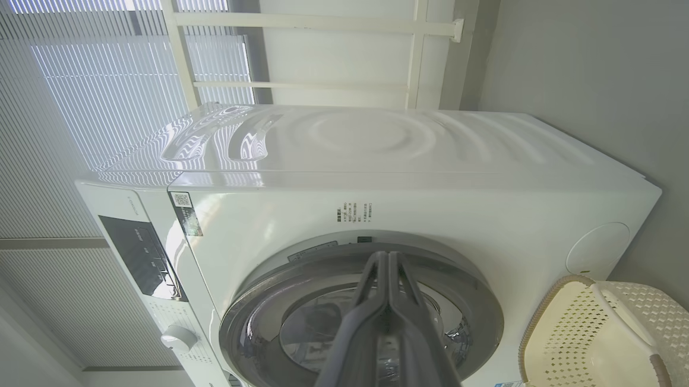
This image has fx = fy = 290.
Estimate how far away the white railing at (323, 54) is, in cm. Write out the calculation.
Physical size ≈ 79.6 cm
Endpoints: (173, 54), (422, 54)
Size in the image = 422 - 173 = 249 px
Distance from the camera = focal length * physical size / size in the image = 290 * 79.6 / 249 = 92.7 cm
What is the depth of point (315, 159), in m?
0.41
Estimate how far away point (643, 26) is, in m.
0.43
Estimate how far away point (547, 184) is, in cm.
38.4
